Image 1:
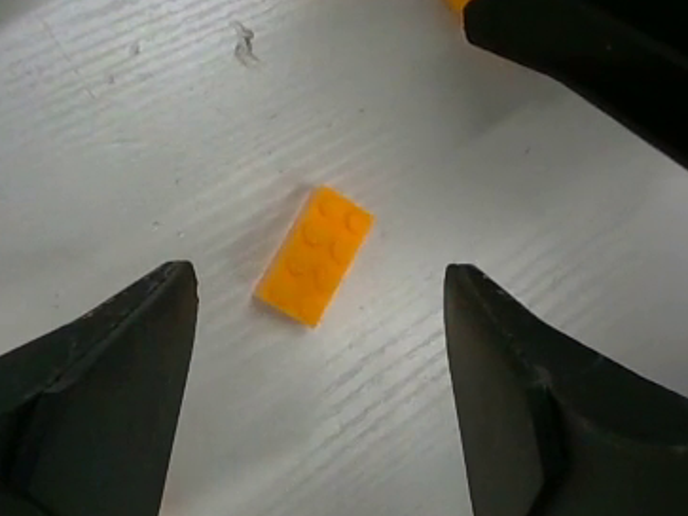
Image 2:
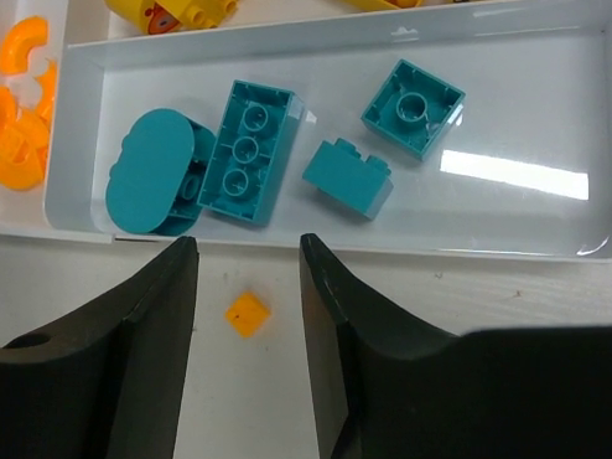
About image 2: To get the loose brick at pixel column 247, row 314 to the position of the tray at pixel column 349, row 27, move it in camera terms 1.9 inches to the right, 5.3 inches up and 0.5 inches back.
